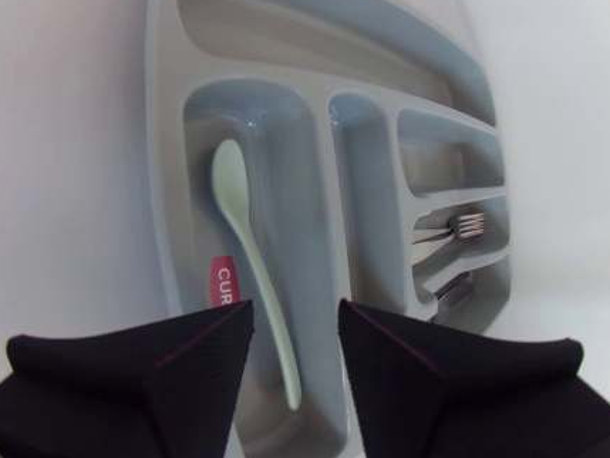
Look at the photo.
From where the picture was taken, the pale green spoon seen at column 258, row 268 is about 143 mm away.
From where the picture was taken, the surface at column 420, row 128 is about 232 mm away.
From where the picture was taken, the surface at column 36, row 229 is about 91 mm away.
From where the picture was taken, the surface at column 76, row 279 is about 102 mm away.
